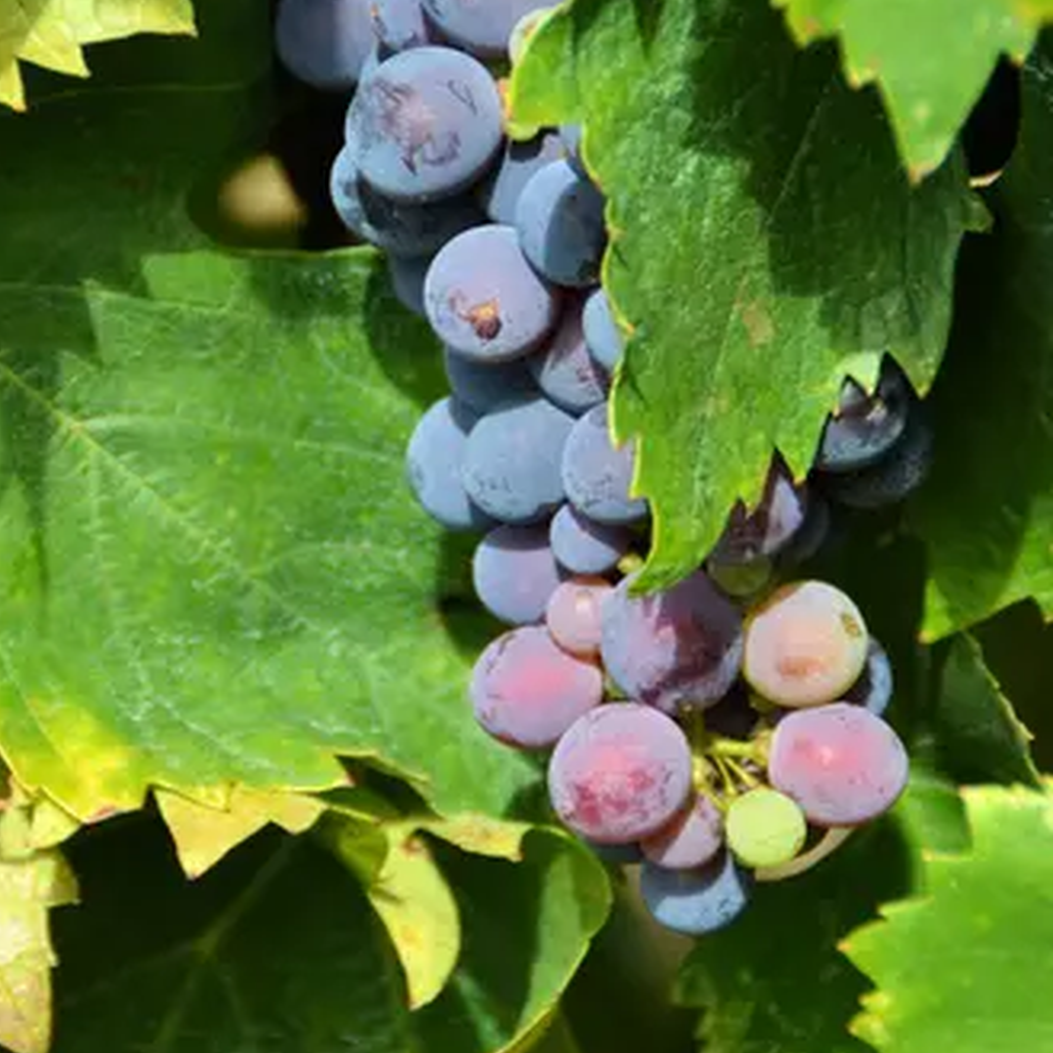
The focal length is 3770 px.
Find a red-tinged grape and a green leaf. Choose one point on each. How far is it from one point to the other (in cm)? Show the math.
Red-tinged grape: at (619, 772), depth ≈ 38.2 cm
Green leaf: at (740, 225), depth ≈ 36.5 cm
Gap in the image plane ≈ 5.6 cm
Depth gap = 38.2 − 36.5 = 1.7 cm
Distance = √(gap in the image plane² + depth gap²) = √(5.6² + 1.7²) = 5.9 cm
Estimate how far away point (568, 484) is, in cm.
38.0
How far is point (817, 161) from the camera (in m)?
0.367
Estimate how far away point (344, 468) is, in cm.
42.4
